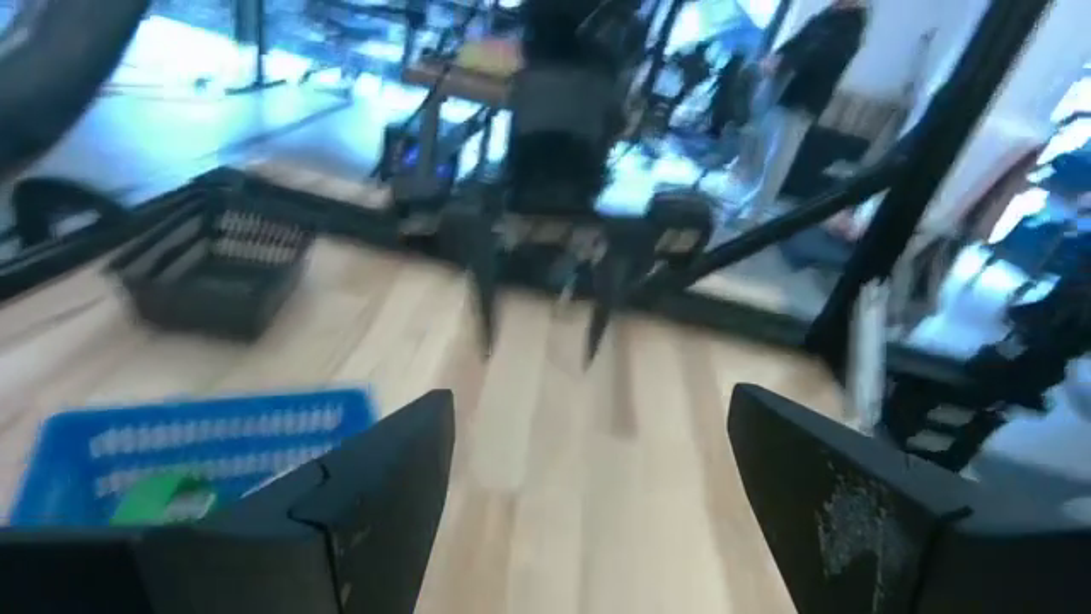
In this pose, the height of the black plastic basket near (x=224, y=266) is 4.8 cm.
